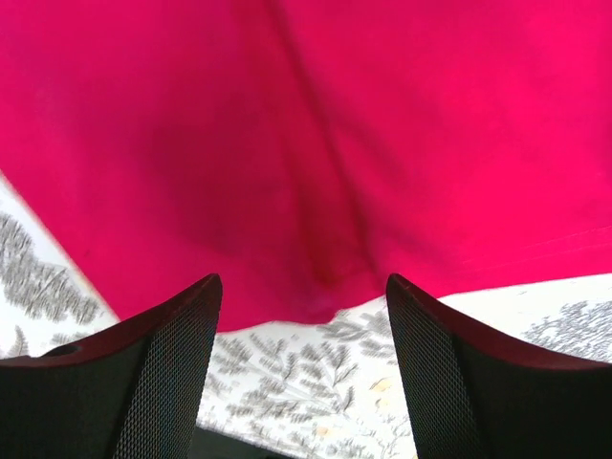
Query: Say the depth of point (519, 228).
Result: 16.1 cm
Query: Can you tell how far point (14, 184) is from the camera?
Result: 15.6 cm
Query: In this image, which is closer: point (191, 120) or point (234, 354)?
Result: Point (191, 120)
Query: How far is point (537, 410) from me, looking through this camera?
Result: 5.3 cm
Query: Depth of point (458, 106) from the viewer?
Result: 13.3 cm
